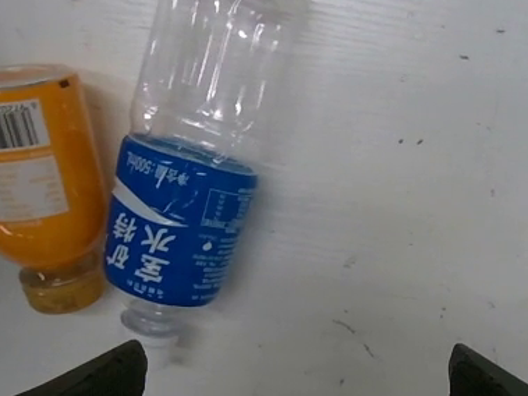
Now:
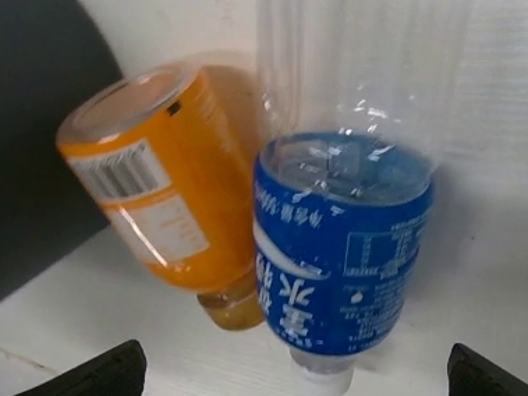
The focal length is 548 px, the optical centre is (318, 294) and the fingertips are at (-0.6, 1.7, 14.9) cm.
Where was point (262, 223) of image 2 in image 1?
[130, 186]
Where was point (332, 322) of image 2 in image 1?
[183, 270]
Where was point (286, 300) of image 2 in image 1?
[147, 249]
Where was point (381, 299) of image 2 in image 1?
[222, 252]
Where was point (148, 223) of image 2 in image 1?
[17, 177]
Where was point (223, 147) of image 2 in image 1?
[88, 137]
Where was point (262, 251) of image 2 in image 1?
[127, 209]
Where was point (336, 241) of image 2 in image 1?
[199, 196]
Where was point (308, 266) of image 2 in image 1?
[173, 216]
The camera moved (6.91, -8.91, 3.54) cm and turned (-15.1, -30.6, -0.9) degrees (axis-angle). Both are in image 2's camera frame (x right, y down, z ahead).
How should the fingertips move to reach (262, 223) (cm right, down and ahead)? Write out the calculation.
In image 1: (130, 186)
Lens distortion: small
With the camera's turn undone = (130, 186) rotated by (15.1, 30.6, 0.9) degrees = (433, 27)
Disparity in y = 27 − 223 = -196 px
Pixels from centre = 27 − 294 = -267 px
Depth = (focal length × move down − pixels from centre × move ahead) / disparity = (548 × (-8.91) − (-267) × 3.54) / (-196) = (-4882.68 − (-945.18)) / (-196) = -3937.5 / (-196) = 20.1 cm
Right of the camera = (x − centre x) × depth / focal length = (262 − 318) × 20.1 / 548 = -2.1 cm
Down from the camera = (y − centre y) × depth / focal length = (223 − 294) × 20.1 / 548 = -2.6 cm
From the fingertips = (right, down, depth) − fingertips = (-2.1, -2.6, 20.1) − (-0.6, 1.7, 14.9) = (-1.5, -4.3, 5.2) cm
Between the fingers? no
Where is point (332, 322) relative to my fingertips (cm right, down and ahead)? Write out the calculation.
In image 1: (183, 270)
Lens distortion: small
With the camera's turn undone = (183, 270) rotated by (15.1, 30.6, 0.9) degrees = (487, 115)
Disparity in y = 115 − 322 = -207 px
Pixels from centre = 115 − 294 = -179 px
Depth = (focal length × move down − pixels from centre × move ahead) / disparity = (548 × (-8.91) − (-179) × 3.54) / (-207) = (-4882.68 − (-633.66)) / (-207) = -4249.02 / (-207) = 20.5 cm
Right of the camera = (x − centre x) × depth / focal length = (332 − 318) × 20.5 / 548 = 0.5 cm
Down from the camera = (y − centre y) × depth / focal length = (322 − 294) × 20.5 / 548 = 1.0 cm
From the fingertips = (right, down, depth) − fingertips = (0.5, 1.0, 20.5) − (-0.6, 1.7, 14.9) = (1.1, -0.7, 5.6) cm
Between the fingers? no
